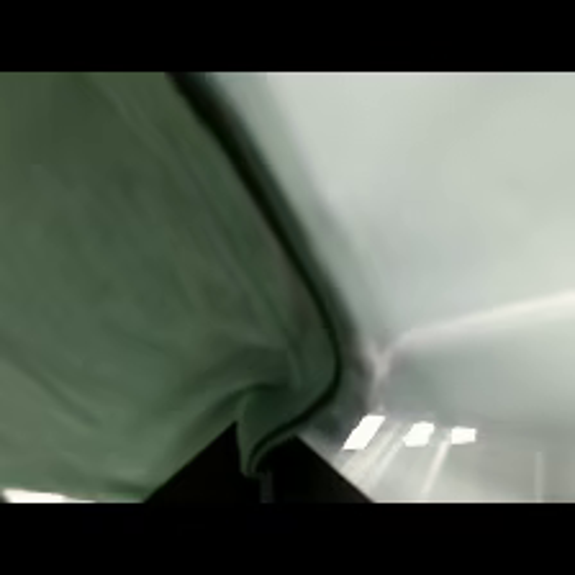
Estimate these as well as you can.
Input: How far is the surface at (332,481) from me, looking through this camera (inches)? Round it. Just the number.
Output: 6
